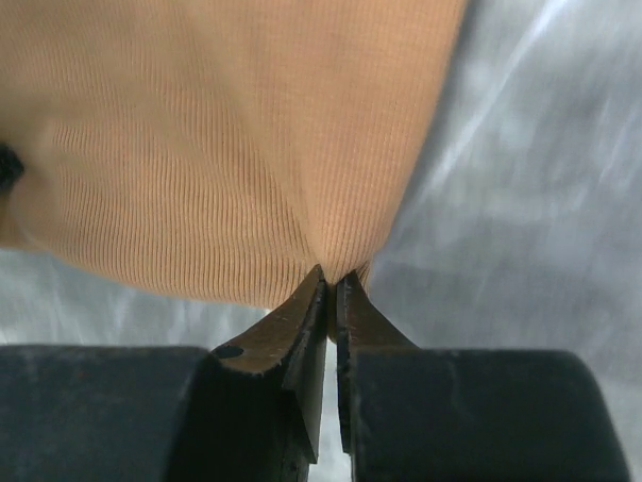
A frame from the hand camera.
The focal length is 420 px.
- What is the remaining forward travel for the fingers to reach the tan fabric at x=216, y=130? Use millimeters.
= 33
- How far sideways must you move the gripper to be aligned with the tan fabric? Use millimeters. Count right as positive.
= -40
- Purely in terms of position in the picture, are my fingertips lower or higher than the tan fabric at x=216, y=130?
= lower
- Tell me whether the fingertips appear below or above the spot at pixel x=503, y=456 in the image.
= above
